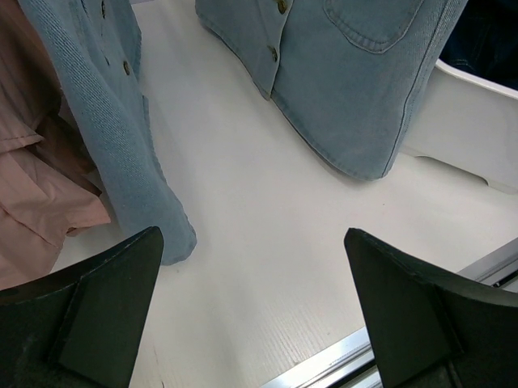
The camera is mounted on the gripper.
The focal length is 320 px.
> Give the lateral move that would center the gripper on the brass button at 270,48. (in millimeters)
15 mm to the right
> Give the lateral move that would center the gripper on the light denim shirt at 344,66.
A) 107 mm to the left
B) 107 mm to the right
B)
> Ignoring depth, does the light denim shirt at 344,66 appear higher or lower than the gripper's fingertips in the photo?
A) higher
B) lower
A)
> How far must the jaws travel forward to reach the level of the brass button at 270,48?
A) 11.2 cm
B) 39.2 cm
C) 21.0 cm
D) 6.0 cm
B)
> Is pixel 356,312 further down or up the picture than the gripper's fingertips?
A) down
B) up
A)
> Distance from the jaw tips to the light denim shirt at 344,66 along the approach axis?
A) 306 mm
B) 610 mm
A)
